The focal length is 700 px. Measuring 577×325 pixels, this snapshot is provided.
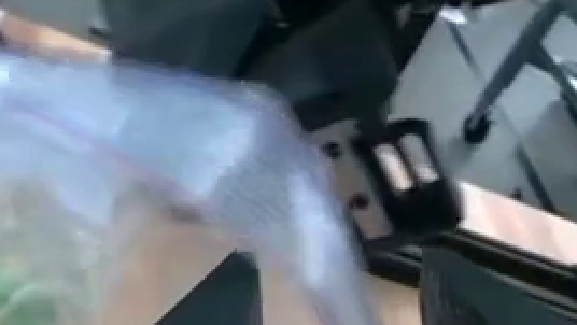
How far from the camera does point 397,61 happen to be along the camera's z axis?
0.184 metres

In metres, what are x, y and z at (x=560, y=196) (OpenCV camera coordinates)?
(0.997, 0.126, 2.574)

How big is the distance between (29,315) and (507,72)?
245.9cm

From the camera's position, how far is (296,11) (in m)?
0.172

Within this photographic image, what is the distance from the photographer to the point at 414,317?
0.510 meters

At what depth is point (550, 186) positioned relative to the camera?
260.5cm

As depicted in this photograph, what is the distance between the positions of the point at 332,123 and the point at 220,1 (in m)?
0.053

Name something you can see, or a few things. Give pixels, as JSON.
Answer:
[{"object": "film", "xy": [317, 272]}]

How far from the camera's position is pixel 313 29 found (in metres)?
0.173

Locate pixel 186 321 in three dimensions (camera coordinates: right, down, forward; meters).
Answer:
(-0.012, 0.018, 0.080)

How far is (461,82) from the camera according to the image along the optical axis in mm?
3022

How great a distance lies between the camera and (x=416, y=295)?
1.740 feet

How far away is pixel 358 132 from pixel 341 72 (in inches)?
1.40

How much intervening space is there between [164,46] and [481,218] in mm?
553

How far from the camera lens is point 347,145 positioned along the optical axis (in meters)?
0.215
